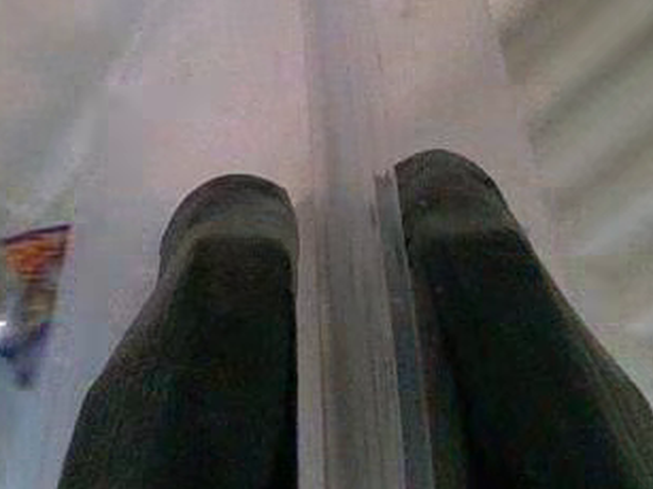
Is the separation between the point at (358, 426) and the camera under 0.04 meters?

no

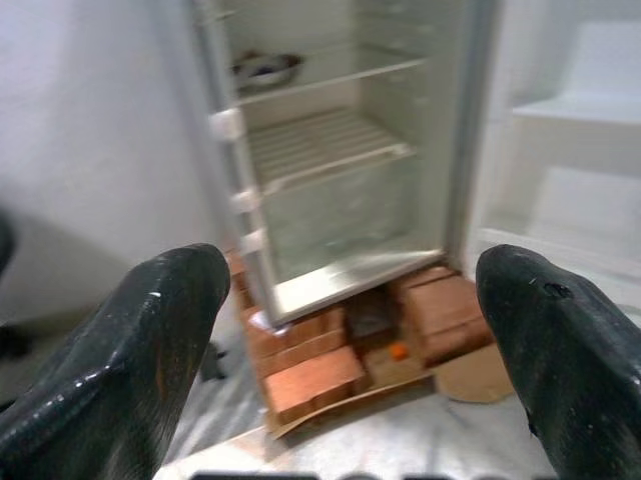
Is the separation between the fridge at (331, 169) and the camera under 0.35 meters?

no

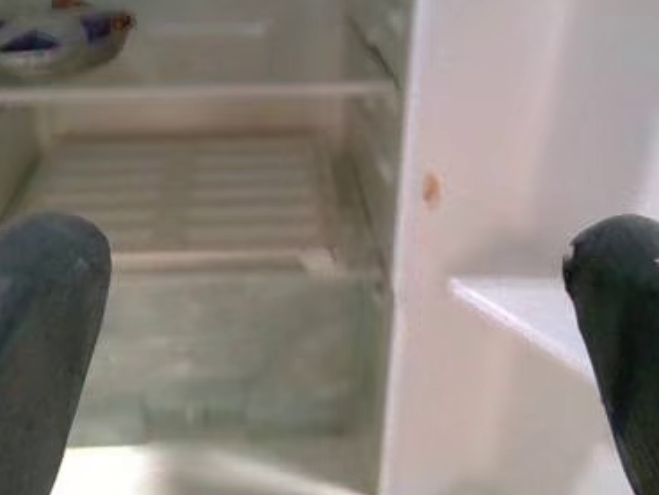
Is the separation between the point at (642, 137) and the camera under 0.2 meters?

no

